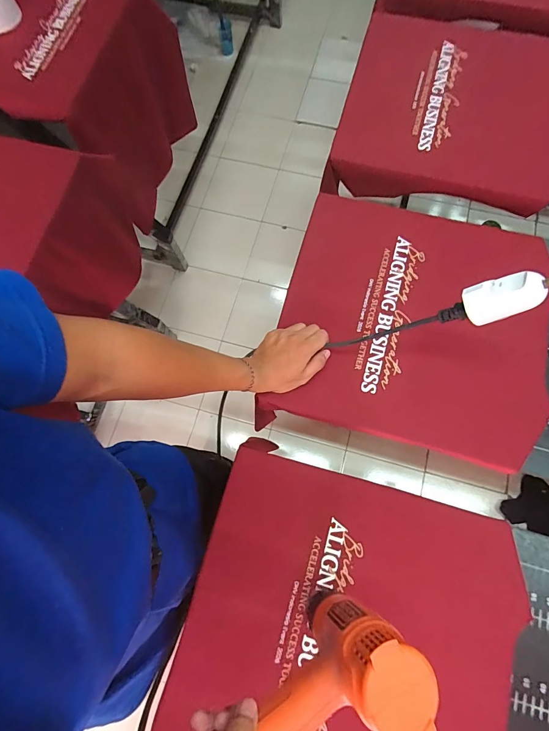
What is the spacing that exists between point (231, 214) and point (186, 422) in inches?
43.18

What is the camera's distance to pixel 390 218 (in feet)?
2.074

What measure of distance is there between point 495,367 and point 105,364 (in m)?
0.545

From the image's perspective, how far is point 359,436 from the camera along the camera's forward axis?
136.0cm

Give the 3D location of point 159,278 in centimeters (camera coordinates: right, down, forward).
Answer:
(-55.5, -41.8, 167.2)

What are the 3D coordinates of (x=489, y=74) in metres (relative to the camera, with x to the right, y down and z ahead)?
(0.442, -0.595, 0.702)

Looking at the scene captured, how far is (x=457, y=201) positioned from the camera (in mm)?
658

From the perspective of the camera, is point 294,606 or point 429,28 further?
point 429,28

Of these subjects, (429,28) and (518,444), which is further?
(429,28)

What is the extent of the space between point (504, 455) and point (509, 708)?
313 mm

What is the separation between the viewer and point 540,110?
66.7cm

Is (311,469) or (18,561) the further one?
(311,469)

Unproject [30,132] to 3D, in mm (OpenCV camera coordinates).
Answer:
(-602, -575, 860)

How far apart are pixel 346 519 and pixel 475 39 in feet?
3.336

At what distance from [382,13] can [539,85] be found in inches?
14.57

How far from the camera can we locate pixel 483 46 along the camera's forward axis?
0.733m

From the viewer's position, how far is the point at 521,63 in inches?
27.93

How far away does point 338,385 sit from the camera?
0.537 meters

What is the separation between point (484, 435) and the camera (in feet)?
1.685

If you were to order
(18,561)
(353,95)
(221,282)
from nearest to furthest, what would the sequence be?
(18,561), (353,95), (221,282)

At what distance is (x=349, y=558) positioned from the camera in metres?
0.474

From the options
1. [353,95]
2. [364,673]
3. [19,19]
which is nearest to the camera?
[364,673]

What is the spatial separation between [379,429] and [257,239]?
149.0 centimetres
